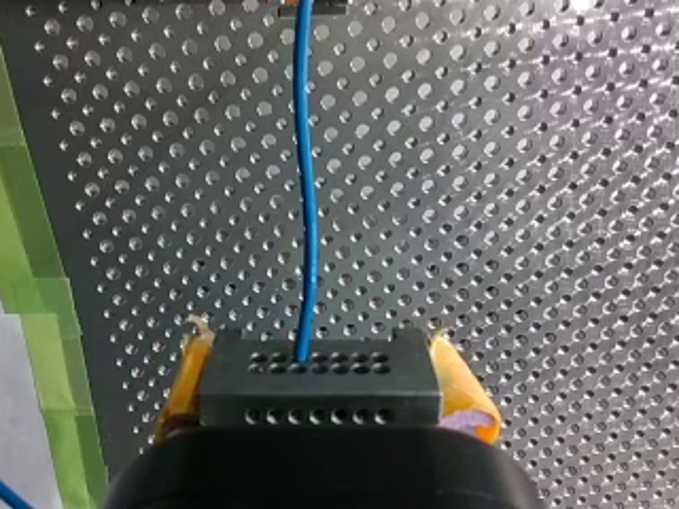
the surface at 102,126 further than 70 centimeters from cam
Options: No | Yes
No
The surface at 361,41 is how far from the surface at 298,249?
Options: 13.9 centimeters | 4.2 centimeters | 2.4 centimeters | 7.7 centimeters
13.9 centimeters
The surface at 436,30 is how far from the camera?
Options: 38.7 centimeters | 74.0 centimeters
38.7 centimeters
